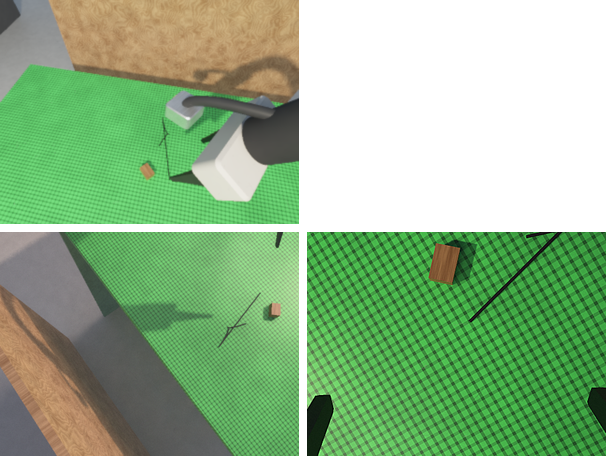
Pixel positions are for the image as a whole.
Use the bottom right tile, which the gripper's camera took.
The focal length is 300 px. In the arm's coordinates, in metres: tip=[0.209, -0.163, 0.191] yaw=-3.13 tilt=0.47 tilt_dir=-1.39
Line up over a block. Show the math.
Block: pixel (444, 264)
Spot straight below the gripper: (457, 349)
Error right in the image ≈ -0.012 m
Error up in the image ≈ 0.086 m
Image right, in the arm's axes = (cos(yaw), sin(yaw)) = (cos(-3.13), sin(-3.13)) = (-1.000, -0.012)
Image up, in the arm's axes = (-sin(yaw), cos(yaw)) = (0.012, -1.000)
Move = error right × image right + error up × image up = -0.012 × (-1.000, -0.012) + 0.086 × (0.012, -1.000) = (0.013, -0.086) m
Goal = tip + move = (0.209, -0.163) + (0.013, -0.086) = (0.222, -0.249) m
Length of the move = √(0.013² + (-0.086)²) = 0.087 m
Already lined up (within 0.02 m)? 0.087 ≥ 0.02, so no
